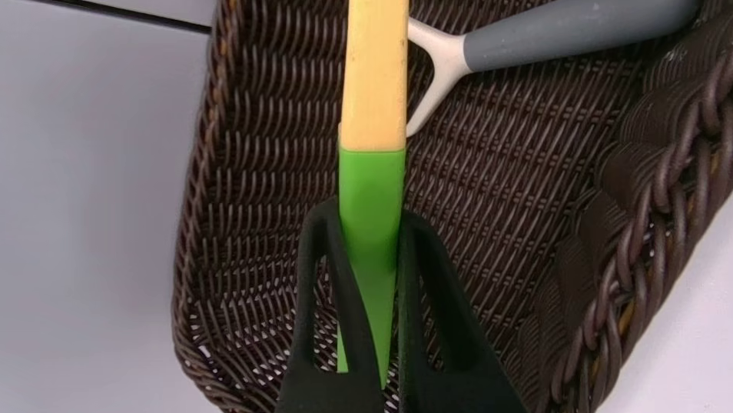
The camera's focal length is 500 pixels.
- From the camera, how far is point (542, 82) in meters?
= 0.234
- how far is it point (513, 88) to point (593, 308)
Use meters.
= 0.130
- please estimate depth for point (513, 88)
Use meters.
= 0.243
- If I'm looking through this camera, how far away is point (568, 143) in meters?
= 0.230
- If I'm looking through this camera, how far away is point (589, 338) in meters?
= 0.145
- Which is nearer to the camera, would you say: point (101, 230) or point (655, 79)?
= point (655, 79)
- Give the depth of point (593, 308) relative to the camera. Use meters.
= 0.145
